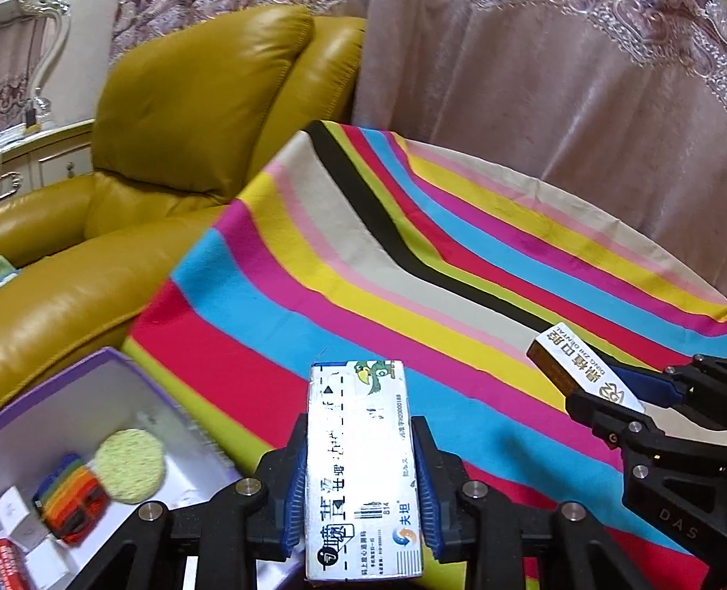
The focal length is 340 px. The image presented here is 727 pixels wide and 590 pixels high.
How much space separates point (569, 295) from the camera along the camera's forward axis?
1.432 ft

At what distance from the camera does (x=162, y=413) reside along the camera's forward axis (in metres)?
0.19

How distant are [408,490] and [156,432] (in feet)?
0.80

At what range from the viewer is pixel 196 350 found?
225 millimetres

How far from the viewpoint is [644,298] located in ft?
1.35

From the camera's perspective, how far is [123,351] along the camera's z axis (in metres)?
0.22

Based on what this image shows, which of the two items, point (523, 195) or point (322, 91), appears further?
point (523, 195)

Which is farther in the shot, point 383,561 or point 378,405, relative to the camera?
point 378,405

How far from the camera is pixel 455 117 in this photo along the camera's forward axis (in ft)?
1.67

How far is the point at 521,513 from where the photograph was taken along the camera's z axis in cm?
6.3

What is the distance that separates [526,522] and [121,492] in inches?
11.01

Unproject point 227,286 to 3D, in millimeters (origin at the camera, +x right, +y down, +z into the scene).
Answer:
(-120, -9, 280)

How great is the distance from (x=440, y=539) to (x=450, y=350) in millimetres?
230

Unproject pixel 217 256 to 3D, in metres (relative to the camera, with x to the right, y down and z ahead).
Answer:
(-0.128, -0.036, 0.274)

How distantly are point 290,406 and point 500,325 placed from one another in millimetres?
235

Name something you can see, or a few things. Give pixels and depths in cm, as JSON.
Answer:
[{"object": "bright striped cloth", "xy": [447, 265], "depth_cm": 43.3}, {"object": "mustard leather armchair", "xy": [159, 140], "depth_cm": 44.1}, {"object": "pink curtain", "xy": [584, 96], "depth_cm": 38.3}]

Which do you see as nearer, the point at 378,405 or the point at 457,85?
the point at 378,405

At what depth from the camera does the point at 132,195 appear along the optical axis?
20.51 inches
